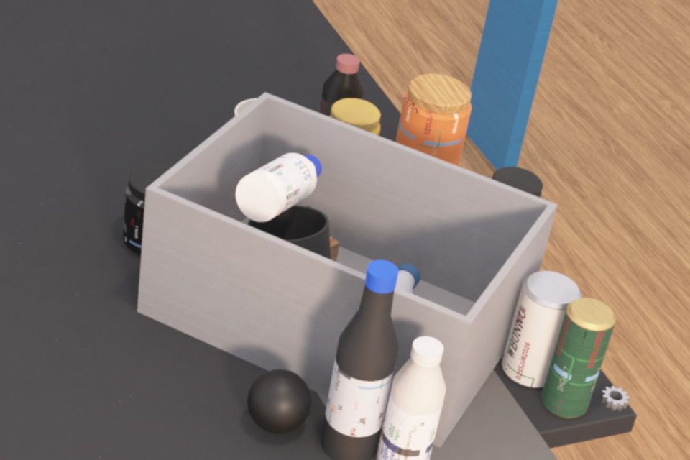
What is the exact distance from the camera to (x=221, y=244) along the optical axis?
1513 millimetres

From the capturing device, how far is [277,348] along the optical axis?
5.081 ft

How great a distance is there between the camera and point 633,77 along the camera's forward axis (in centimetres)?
373.1

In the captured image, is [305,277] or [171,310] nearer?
[305,277]

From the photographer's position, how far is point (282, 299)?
1511 mm

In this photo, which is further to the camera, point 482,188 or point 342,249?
point 342,249

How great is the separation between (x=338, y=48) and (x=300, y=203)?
0.498 metres

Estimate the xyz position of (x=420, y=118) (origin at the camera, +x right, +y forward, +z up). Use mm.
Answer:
(97, 1826, 142)

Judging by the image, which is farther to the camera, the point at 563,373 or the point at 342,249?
the point at 342,249

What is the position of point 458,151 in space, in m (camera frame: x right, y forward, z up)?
(0.149, 1.870, 0.103)

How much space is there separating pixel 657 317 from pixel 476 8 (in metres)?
1.333

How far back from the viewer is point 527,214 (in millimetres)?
1624

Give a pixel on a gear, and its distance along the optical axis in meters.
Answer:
(612,402), 1.596 meters

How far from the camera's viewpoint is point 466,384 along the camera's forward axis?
4.965 feet

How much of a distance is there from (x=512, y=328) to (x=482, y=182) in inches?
6.77

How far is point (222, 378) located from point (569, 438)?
15.26 inches

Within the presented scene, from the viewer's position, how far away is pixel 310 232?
1.645 m

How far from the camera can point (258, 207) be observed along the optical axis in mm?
1582
